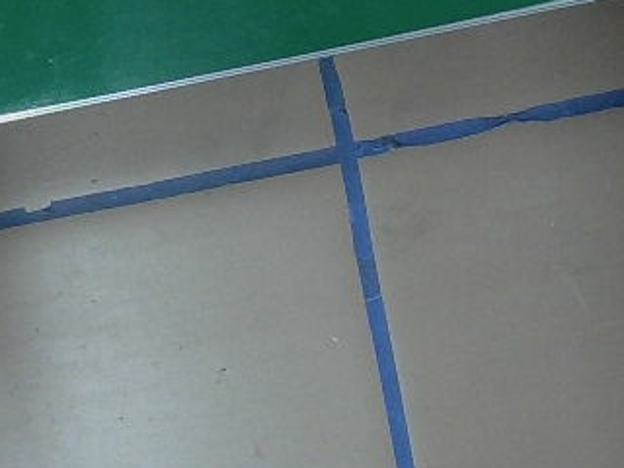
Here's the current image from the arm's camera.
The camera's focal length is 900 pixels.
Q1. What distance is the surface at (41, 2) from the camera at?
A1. I'd estimate 44.3 cm.

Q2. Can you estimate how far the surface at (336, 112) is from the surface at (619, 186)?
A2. About 16.5 cm apart.

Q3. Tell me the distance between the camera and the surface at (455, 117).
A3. The camera is 50.9 cm from the surface at (455, 117).

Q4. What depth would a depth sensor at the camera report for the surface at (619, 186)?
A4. Around 50.7 cm.

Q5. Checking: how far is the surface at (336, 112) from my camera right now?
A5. Estimated at 51.3 cm.

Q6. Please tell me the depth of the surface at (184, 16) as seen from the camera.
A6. Somewhere near 43.9 cm.

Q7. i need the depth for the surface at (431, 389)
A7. Roughly 52.3 cm from the viewpoint.

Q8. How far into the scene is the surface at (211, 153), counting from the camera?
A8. That's 51.9 cm.

